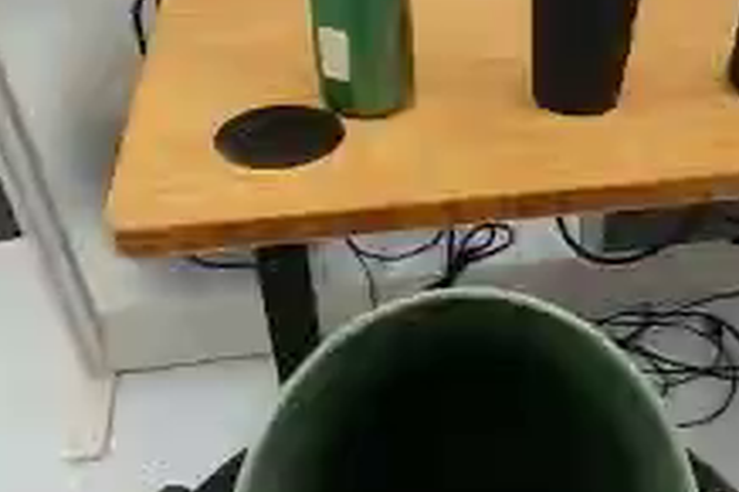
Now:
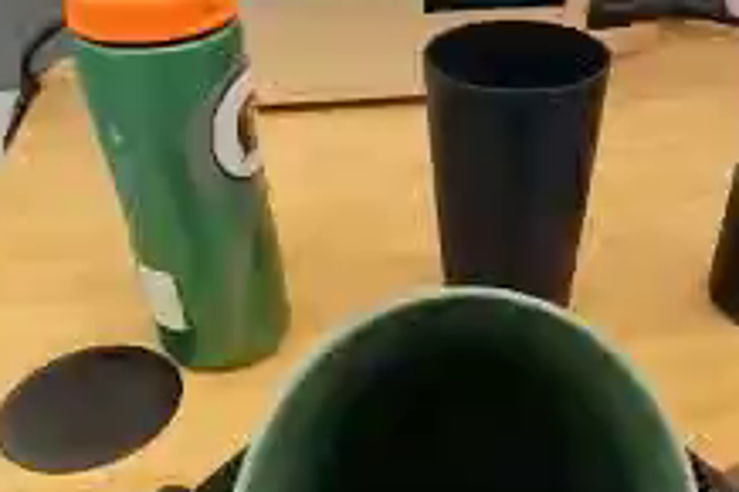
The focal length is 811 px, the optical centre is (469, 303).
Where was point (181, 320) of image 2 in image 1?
[346, 73]
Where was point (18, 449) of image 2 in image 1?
[233, 156]
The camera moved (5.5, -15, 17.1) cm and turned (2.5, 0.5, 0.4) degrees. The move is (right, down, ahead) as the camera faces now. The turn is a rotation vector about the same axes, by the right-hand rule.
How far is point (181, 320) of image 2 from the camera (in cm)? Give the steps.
Match in image 1: (346, 73)
Lens distortion: small
With the camera's turn undone = (346, 73) rotated by (-2.5, -0.5, -0.4) degrees = (339, 111)
Parallax in y = 111 - 320 = -209 px
Pixels from centre = 111 - 303 = -192 px
Depth = (focal length × move down - pixels from centre × move ahead) / parallax = (811 × (-15) - (-192) × 17.1) / (-209) = (-12165 - (-3283.2)) / (-209) = -8881.8 / (-209) = 42.5 cm
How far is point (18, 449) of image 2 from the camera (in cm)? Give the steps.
Match in image 1: (233, 156)
Lens distortion: small
With the camera's turn undone = (233, 156) rotated by (-2.5, -0.5, -0.4) degrees = (226, 194)
Parallax in y = 194 - 449 = -255 px
Pixels from centre = 194 - 303 = -109 px
Depth = (focal length × move down - pixels from centre × move ahead) / parallax = (811 × (-15) - (-109) × 17.1) / (-255) = (-12165 - (-1863.9)) / (-255) = -10301.1 / (-255) = 40.4 cm
